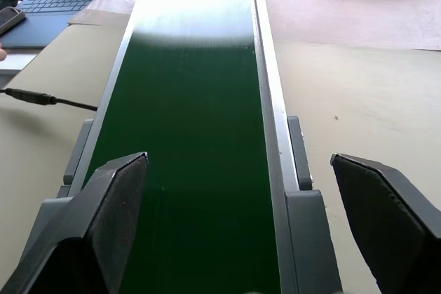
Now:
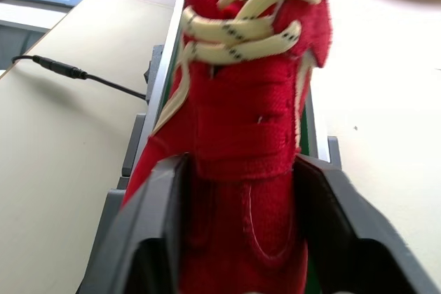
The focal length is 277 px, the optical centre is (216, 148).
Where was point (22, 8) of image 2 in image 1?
[11, 55]
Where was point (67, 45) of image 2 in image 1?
[40, 76]
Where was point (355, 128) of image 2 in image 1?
[336, 117]
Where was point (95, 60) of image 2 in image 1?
[66, 86]
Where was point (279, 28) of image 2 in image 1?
moved
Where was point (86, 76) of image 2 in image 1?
[55, 100]
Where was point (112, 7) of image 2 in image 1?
[85, 37]
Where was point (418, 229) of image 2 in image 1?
hidden
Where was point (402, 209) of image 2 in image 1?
hidden
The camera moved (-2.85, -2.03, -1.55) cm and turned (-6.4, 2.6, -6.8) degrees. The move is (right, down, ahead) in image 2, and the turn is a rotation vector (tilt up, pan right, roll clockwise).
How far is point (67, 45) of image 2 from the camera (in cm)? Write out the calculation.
In image 1: (40, 76)
Lens distortion: small
With the camera's turn undone = (40, 76) rotated by (6.4, -2.6, 6.8) degrees = (26, 16)
Shift in x = 26 - 67 = -41 px
Pixels from centre = 26 - 216 = -190 px
Depth = (focal length · move right - pixels from centre · move ahead) / shift = (277 · (-2.85) - (-190) · (-1.55)) / (-41) = (-789.45 - 294.5) / (-41) = -1083.95 / (-41) = 26.4 cm
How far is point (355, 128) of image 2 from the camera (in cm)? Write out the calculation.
In image 1: (336, 117)
Lens distortion: small
With the camera's turn undone = (336, 117) rotated by (6.4, -2.6, 6.8) degrees = (328, 100)
Shift in y = 100 - 128 = -28 px
Pixels from centre = 100 - 148 = -48 px
Depth = (focal length · move down - pixels from centre · move ahead) / shift = (277 · (-2.03) - (-48) · (-1.55)) / (-28) = (-562.31 - 74.4) / (-28) = -636.71 / (-28) = 22.7 cm
